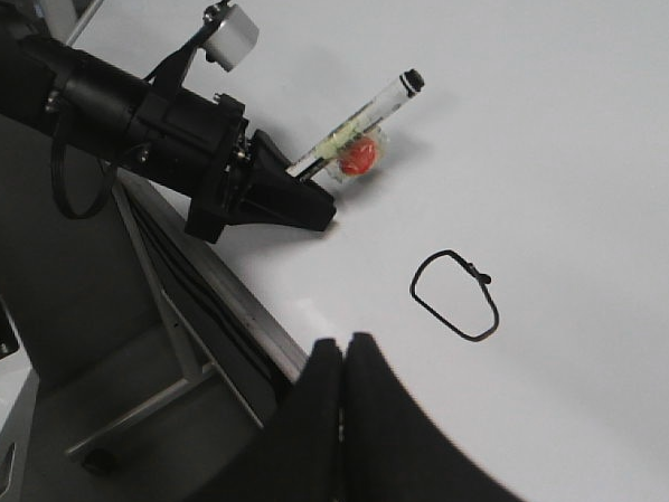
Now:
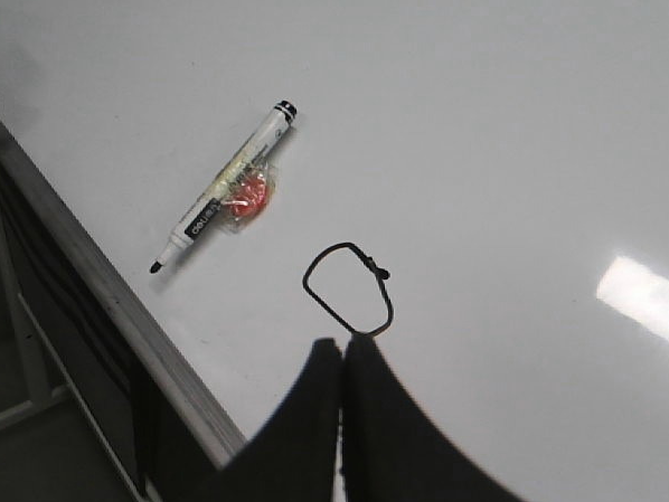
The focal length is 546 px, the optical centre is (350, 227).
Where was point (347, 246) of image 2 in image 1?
[448, 253]
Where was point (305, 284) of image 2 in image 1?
[412, 292]
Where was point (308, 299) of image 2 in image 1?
[415, 305]
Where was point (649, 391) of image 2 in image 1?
out of view
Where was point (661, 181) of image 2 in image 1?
out of view
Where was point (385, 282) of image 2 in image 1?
[487, 286]
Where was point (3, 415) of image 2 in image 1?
[164, 392]
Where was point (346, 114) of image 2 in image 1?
[433, 122]
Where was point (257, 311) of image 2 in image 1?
[373, 319]
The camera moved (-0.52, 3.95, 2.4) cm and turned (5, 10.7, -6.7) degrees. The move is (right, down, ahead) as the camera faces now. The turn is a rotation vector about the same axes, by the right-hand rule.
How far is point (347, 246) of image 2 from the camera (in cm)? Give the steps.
Match in image 1: (448, 253)
Lens distortion: small
With the camera's turn undone = (448, 253) rotated by (-5, -10.7, 6.7) degrees = (339, 306)
Shift in y = 306 - 246 = 60 px
Pixels from centre = 306 - 227 = 79 px
Depth = (focal length * move down - pixels from centre * move ahead) / shift = (546 * 3.95 - 79 * 2.4) / 60 = (2156.7 - 189.6) / 60 = 1967.1 / 60 = 32.8 cm
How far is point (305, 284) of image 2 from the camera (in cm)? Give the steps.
Match in image 1: (412, 292)
Lens distortion: small
With the camera's turn undone = (412, 292) rotated by (-5, -10.7, 6.7) degrees = (299, 342)
Shift in y = 342 - 284 = 58 px
Pixels from centre = 342 - 227 = 115 px
Depth = (focal length * move down - pixels from centre * move ahead) / shift = (546 * 3.95 - 115 * 2.4) / 58 = (2156.7 - 276) / 58 = 1880.7 / 58 = 32.4 cm
